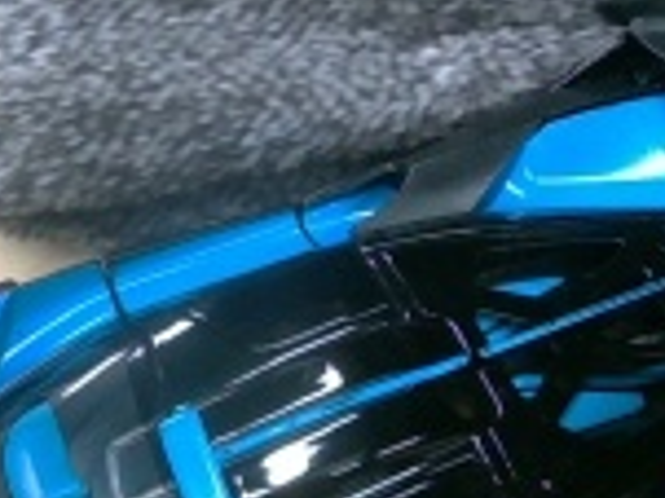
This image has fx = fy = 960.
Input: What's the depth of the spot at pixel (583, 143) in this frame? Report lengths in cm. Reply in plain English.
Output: The depth is 12.0 cm.
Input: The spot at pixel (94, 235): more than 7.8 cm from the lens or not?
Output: yes
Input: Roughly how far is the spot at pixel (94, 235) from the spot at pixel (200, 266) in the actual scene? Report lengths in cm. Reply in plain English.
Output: I get 2.9 cm.
